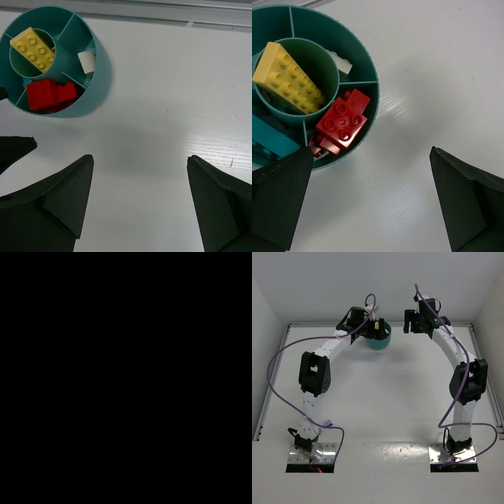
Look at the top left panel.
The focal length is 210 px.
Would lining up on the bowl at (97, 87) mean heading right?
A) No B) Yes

A

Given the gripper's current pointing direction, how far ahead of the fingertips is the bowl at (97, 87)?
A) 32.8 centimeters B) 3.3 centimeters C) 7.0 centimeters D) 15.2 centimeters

D

